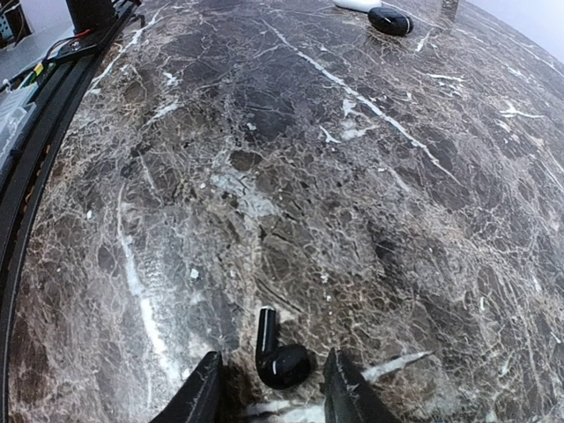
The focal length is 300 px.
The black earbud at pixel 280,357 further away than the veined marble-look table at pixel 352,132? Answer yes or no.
no
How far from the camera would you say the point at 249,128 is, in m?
0.174 meters, roughly.
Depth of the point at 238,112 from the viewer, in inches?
Depth: 7.2 inches.
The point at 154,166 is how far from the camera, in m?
Maybe 0.157 meters.
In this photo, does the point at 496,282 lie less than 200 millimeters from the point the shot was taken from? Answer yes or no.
yes
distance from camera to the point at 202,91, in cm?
20.2 centimeters.
